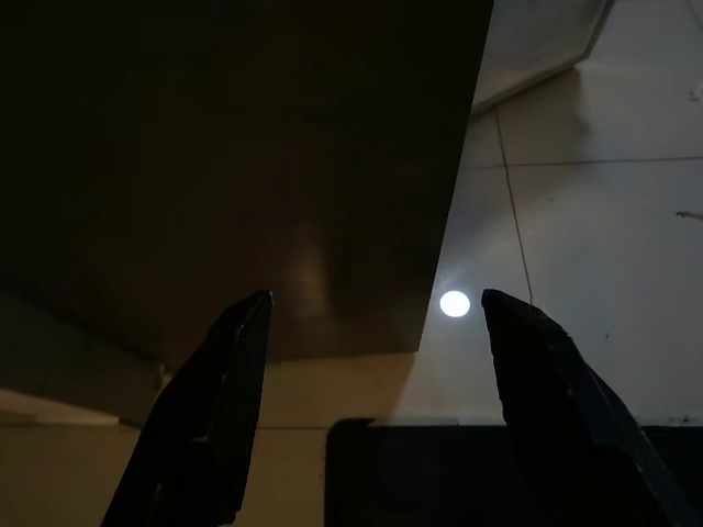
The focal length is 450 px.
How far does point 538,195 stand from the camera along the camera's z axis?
3.118ft

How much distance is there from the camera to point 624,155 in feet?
3.23

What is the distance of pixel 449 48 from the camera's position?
0.760ft

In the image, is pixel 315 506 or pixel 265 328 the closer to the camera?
pixel 265 328

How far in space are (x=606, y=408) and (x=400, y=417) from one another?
0.74m

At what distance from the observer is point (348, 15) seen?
21.2 cm

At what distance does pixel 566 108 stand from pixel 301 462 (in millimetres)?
967

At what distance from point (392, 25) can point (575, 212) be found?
0.83 metres

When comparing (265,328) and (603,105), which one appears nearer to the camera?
(265,328)

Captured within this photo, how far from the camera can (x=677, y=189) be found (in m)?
0.94

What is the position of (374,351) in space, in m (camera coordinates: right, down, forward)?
(0.033, 0.158, 0.797)

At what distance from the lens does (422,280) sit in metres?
0.52

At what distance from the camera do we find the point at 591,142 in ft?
3.30

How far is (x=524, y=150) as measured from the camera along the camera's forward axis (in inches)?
39.60

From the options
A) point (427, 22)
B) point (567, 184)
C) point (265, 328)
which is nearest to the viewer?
point (265, 328)

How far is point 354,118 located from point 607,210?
33.00 inches

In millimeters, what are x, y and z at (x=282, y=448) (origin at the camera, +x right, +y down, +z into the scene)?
(-124, 316, 760)

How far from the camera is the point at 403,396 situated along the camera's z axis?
2.569 feet

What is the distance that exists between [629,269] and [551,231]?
0.16 metres

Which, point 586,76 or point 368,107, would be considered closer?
point 368,107

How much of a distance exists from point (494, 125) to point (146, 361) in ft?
2.92

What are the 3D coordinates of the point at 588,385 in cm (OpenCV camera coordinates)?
(3.9, 2.0, 7.4)

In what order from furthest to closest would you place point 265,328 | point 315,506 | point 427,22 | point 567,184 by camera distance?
point 567,184, point 315,506, point 427,22, point 265,328
